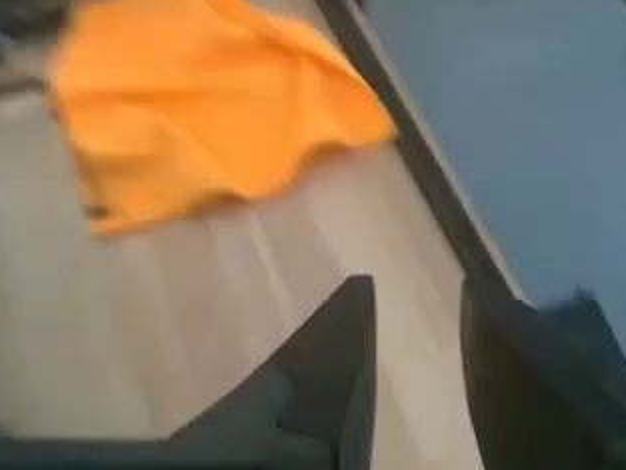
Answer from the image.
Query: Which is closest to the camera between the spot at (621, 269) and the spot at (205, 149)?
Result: the spot at (205, 149)
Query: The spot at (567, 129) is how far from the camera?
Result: roughly 1808 millimetres
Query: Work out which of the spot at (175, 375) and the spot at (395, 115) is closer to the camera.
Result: the spot at (175, 375)
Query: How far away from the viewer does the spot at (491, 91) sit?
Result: roughly 1855 millimetres
